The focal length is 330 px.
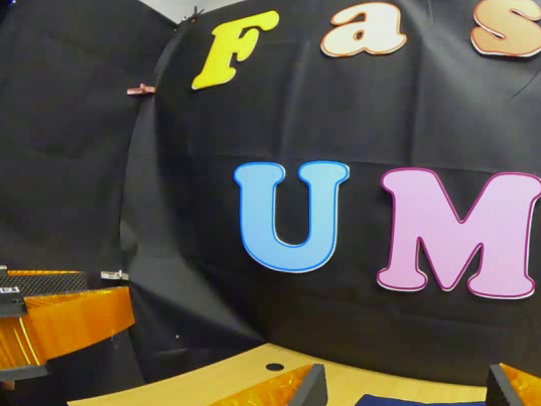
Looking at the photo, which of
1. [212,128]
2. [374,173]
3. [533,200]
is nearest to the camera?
[533,200]

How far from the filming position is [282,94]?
2.346 ft

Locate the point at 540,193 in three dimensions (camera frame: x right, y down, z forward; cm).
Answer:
(42.4, -2.5, 38.3)

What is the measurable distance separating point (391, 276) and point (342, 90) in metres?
0.434

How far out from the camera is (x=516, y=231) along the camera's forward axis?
40.7 centimetres

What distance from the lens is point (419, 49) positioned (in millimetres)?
518

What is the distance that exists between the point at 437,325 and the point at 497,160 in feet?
1.218

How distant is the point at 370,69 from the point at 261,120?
0.936 feet

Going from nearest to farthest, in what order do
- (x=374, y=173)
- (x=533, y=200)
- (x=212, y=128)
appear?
(x=533, y=200) < (x=374, y=173) < (x=212, y=128)

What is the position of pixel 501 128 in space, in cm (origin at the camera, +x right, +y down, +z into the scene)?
(37.3, -15.5, 42.8)

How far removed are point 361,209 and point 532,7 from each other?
610mm

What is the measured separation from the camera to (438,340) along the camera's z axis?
0.509 metres

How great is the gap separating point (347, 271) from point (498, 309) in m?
0.308

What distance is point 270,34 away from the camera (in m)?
0.760

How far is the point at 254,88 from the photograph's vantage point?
0.774 metres

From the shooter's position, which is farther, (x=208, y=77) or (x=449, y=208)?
(x=208, y=77)

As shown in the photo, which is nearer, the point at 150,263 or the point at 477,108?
the point at 477,108

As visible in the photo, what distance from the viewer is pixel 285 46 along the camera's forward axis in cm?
72.1

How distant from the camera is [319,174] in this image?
25.02 inches

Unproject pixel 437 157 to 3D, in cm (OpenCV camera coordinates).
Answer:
(28.2, -9.4, 49.7)

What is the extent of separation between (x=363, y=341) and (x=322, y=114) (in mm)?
551

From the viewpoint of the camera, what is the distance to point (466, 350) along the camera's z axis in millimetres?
473

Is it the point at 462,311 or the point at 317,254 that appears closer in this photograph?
the point at 462,311
